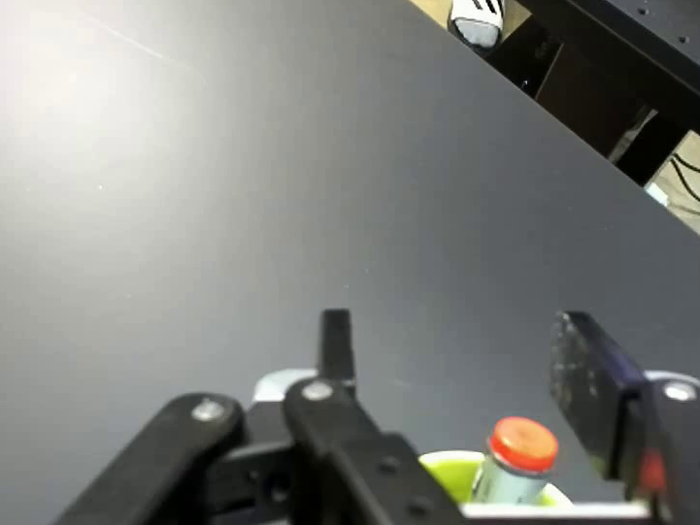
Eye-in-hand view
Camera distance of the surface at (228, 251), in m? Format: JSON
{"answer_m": 0.347}
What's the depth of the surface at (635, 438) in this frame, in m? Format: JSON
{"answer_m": 0.127}
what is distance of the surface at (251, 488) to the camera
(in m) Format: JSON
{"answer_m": 0.116}
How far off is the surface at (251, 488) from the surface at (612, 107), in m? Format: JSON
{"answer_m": 0.509}
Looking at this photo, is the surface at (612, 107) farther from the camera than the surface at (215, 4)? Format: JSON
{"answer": true}
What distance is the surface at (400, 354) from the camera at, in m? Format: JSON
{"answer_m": 0.331}
